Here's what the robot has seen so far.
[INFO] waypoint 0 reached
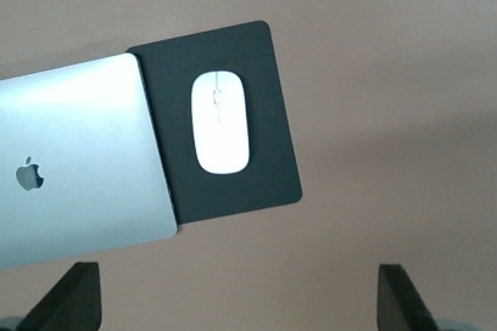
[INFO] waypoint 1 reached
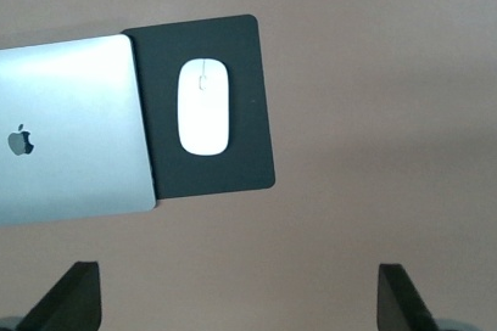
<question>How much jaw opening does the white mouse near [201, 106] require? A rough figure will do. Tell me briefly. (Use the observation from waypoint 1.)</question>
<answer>Close to 6 cm.</answer>
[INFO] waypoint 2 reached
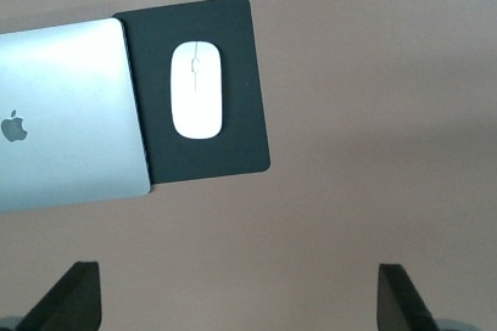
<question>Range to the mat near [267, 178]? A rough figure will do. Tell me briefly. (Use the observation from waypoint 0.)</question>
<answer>Depth: 53 cm.</answer>
